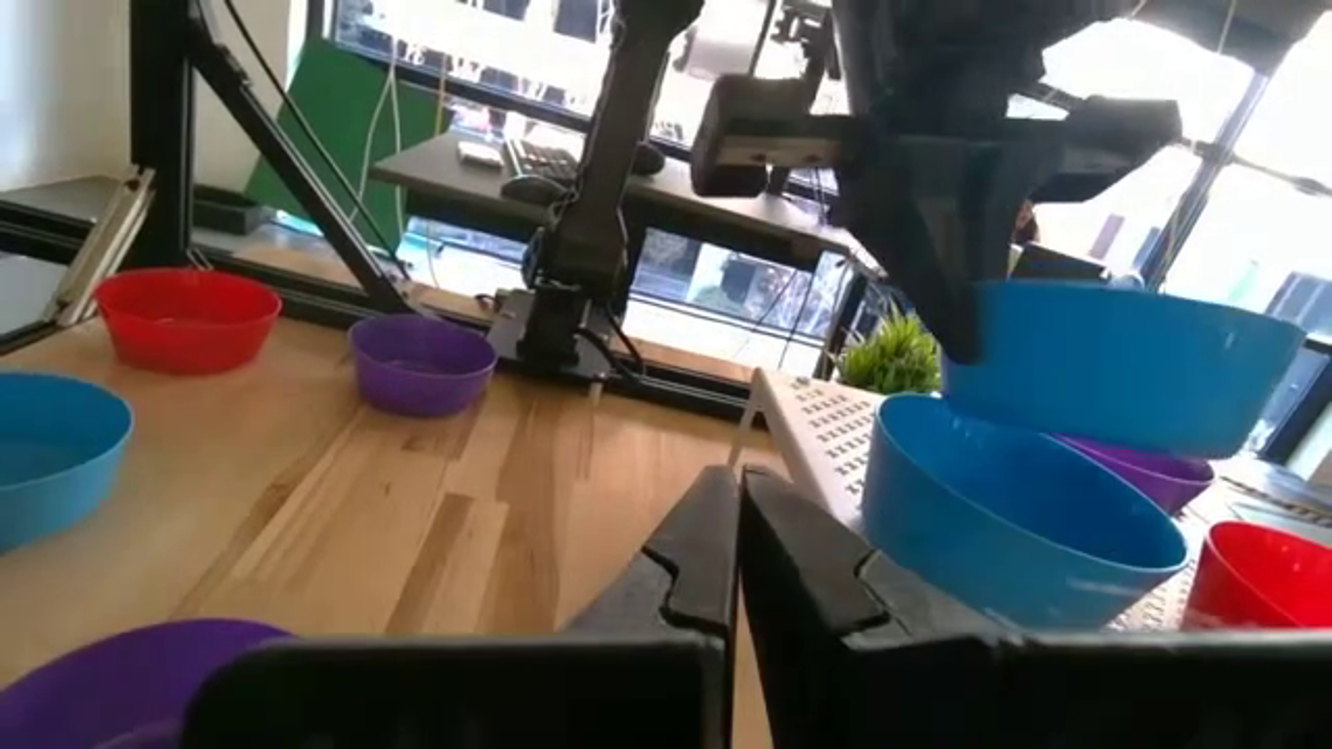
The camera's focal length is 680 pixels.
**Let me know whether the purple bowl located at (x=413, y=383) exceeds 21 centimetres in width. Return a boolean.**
False

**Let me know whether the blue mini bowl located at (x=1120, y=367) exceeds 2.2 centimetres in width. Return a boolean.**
True

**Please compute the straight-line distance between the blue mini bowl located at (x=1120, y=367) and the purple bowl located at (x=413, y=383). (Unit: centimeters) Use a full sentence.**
The blue mini bowl located at (x=1120, y=367) and the purple bowl located at (x=413, y=383) sit about 47.1 centimetres from each other.

